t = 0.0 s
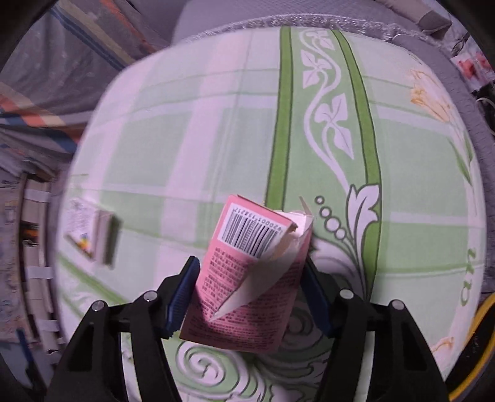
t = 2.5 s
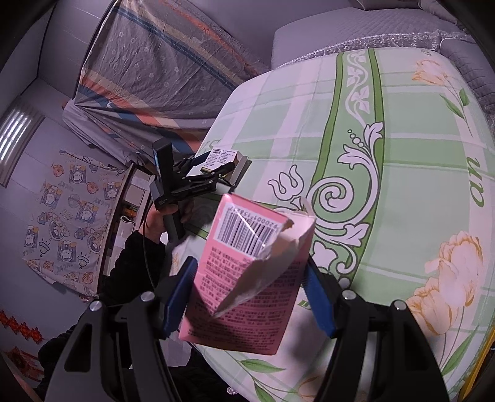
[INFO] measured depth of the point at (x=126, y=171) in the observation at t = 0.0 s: 20.4 cm
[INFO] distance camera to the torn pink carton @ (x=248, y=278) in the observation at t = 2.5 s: 8.4 cm
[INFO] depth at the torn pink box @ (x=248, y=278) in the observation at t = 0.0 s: 9.4 cm
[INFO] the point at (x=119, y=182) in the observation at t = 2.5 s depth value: 214.9 cm
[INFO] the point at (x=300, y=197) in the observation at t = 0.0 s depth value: 15.1 cm
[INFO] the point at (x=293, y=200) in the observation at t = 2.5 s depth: 26.9 cm
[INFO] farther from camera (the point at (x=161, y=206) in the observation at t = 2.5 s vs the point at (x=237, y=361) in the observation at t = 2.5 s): the point at (x=161, y=206) in the observation at t = 2.5 s
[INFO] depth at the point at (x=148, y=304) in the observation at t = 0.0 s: 6.7 cm
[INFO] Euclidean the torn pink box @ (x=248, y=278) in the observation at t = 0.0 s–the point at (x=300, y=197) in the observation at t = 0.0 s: 8.5 cm
